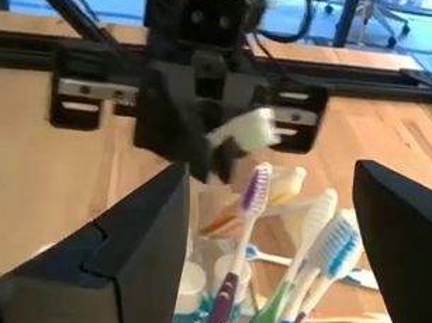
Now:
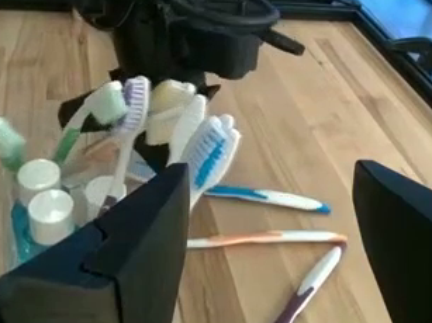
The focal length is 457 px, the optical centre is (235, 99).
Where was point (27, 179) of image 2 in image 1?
hidden
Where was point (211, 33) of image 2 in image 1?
moved
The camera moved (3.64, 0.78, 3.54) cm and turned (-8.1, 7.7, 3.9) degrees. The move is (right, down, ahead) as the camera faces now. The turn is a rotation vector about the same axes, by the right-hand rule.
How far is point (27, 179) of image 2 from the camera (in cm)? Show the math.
In image 1: hidden, so can't triangulate
Depth by eye: about 24.8 cm
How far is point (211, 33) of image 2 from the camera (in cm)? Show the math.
In image 1: it moved, so can't triangulate
Depth by eye: about 31.0 cm
